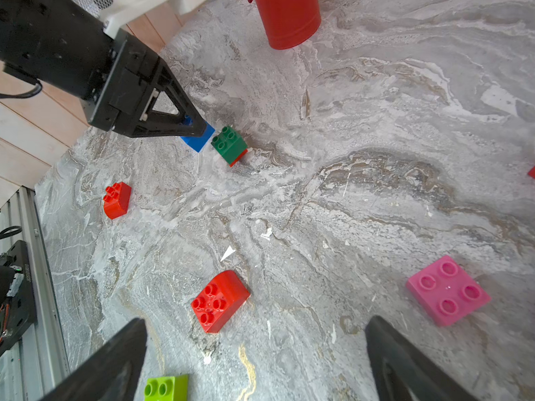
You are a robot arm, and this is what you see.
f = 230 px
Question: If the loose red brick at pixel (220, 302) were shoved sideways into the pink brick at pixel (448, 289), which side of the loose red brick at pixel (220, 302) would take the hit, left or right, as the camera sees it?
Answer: right

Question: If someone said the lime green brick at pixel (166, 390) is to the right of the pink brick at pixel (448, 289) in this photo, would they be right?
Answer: no

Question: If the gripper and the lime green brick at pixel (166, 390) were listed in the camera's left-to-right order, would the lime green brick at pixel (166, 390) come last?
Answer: no

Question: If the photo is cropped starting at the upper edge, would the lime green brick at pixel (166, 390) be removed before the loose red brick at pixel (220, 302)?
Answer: no

